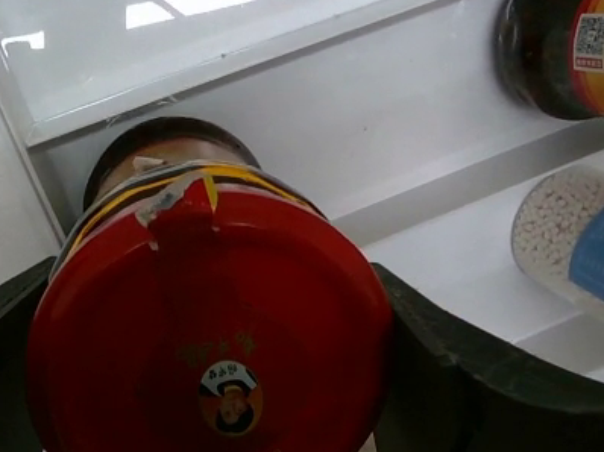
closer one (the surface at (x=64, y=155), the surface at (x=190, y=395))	The surface at (x=190, y=395).
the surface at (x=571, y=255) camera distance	26 cm.
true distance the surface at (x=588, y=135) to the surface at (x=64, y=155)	23 cm.
